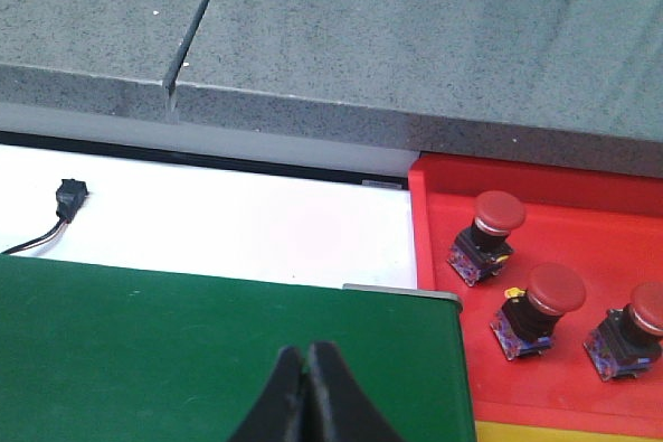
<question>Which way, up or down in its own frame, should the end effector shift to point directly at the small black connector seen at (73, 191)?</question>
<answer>Down.</answer>
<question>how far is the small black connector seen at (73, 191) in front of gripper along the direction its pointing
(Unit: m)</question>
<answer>0.366 m.</answer>
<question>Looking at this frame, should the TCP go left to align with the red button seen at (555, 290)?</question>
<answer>No.</answer>
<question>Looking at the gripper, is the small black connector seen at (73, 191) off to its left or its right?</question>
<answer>Left.</answer>
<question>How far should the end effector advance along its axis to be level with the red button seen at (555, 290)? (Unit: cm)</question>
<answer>22.4 cm.</answer>
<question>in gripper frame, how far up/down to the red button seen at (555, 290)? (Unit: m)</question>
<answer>0.087 m down.</answer>
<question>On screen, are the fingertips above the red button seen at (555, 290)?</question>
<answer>No.</answer>
